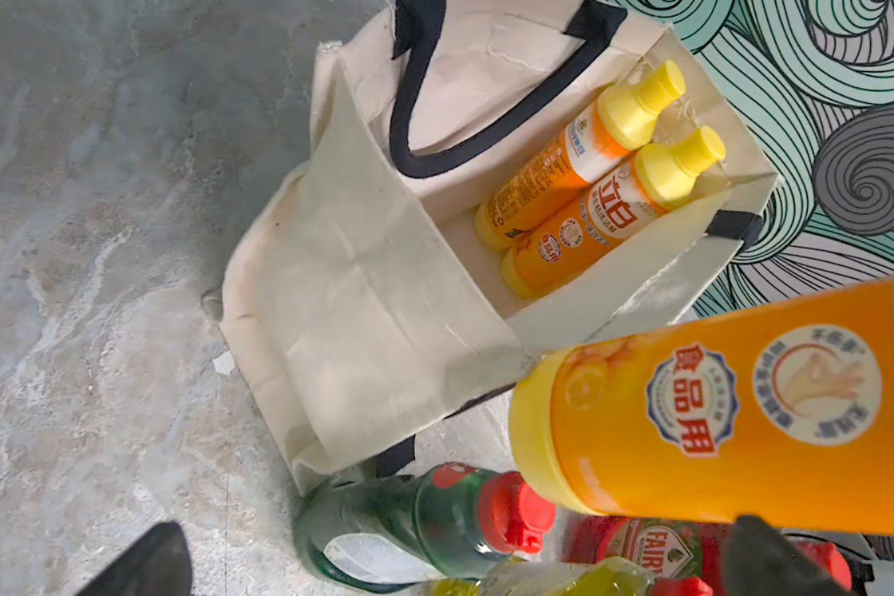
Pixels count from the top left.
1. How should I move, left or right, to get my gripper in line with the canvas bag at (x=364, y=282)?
left
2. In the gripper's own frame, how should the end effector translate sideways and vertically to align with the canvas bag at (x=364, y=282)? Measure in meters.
left: 0.042 meters; down: 0.043 meters
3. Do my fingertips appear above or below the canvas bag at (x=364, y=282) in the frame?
below
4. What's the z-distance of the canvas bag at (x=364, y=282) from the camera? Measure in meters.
0.247 meters
